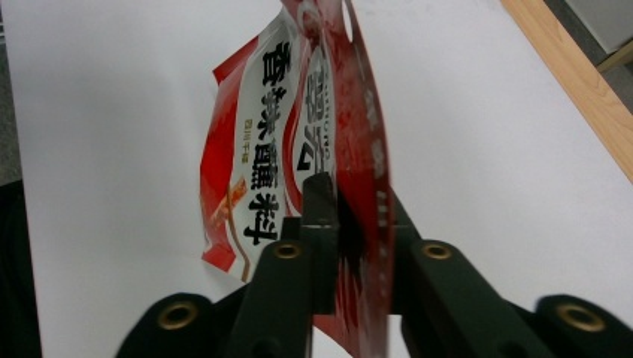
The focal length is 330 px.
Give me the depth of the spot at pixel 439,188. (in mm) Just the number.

282

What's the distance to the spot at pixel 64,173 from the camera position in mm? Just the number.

250

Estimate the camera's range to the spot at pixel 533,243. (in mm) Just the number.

273

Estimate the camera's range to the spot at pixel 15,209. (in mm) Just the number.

346

